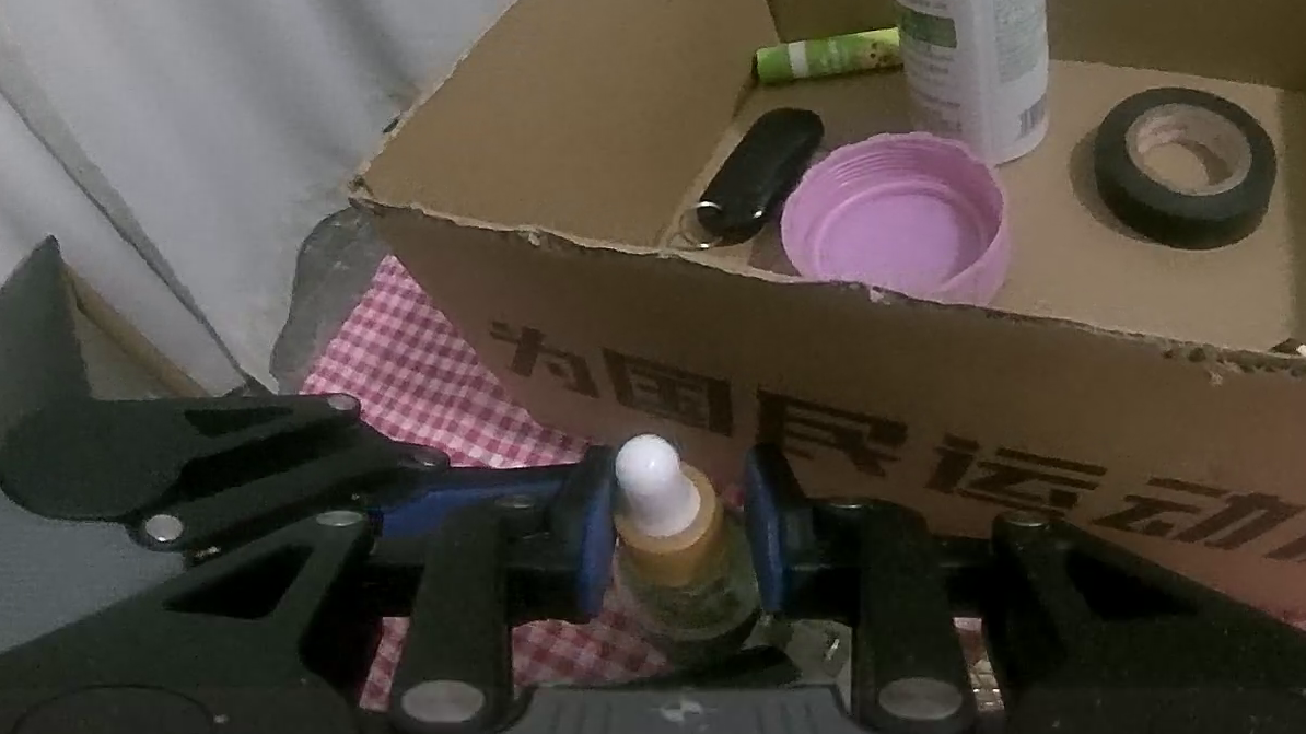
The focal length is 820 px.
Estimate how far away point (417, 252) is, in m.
0.19
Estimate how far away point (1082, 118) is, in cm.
27.3
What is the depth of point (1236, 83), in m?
0.26
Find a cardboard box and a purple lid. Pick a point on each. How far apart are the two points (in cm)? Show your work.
Cardboard box: at (1018, 466), depth ≈ 14.2 cm
Purple lid: at (893, 225), depth ≈ 26.3 cm
Offset across the image ≈ 5.3 cm
Depth offset = 26.3 − 14.2 = 12.1 cm
Total distance = √(offset across the image² + depth offset²) = √(5.3² + 12.1²) = 13.2 cm
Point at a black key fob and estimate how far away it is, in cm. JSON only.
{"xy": [761, 176], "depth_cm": 29.0}
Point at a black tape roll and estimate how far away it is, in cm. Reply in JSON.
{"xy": [1188, 171], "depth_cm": 23.9}
